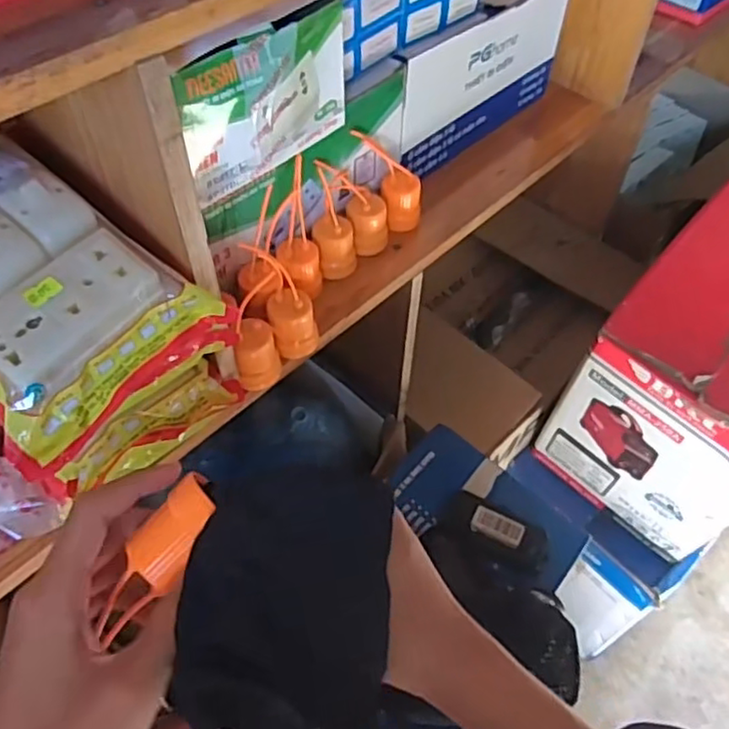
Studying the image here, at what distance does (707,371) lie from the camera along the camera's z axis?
69.6 centimetres

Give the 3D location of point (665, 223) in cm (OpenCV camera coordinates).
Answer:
(47.7, -22.4, 104.1)

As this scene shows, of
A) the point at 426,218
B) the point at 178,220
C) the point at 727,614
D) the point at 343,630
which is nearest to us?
the point at 343,630

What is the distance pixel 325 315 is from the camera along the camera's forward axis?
1.942ft

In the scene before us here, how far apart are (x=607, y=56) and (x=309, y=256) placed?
48.1 centimetres

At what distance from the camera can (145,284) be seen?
393 millimetres

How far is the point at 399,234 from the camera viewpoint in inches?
25.88

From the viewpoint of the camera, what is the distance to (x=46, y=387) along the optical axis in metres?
0.36

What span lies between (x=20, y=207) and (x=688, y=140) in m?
1.33

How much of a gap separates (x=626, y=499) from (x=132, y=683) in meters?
0.70

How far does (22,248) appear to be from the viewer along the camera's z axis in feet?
1.30

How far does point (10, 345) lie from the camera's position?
1.175 ft

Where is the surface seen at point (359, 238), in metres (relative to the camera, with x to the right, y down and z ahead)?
(-0.004, -0.120, 0.627)

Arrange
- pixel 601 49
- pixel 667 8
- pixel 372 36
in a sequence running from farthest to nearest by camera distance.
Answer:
1. pixel 667 8
2. pixel 601 49
3. pixel 372 36

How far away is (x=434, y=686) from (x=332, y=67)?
1.341 feet

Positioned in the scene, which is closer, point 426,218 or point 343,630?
point 343,630

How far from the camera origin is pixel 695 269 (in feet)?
2.47

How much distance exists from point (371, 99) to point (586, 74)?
382mm

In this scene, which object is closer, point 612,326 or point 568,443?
point 612,326

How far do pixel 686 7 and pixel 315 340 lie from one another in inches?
31.39

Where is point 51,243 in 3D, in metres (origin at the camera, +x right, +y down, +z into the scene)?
(-0.191, -0.074, 0.401)

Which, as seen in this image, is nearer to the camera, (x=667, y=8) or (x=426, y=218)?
(x=426, y=218)

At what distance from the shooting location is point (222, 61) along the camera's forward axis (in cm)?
38.9
